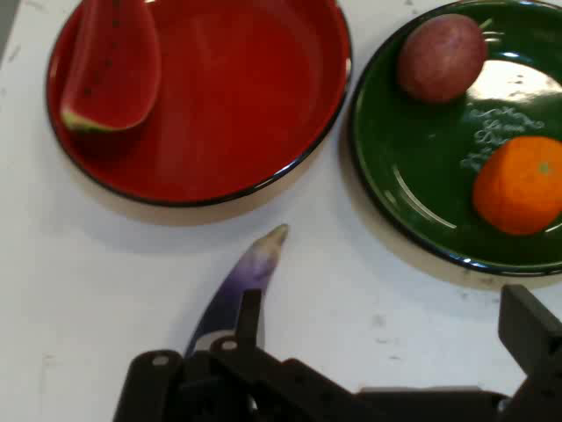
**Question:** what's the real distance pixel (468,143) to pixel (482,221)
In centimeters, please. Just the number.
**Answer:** 6.4

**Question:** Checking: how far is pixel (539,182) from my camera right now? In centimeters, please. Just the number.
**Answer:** 34.6

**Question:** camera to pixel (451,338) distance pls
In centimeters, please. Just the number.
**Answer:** 36.7

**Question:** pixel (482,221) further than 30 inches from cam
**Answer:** no

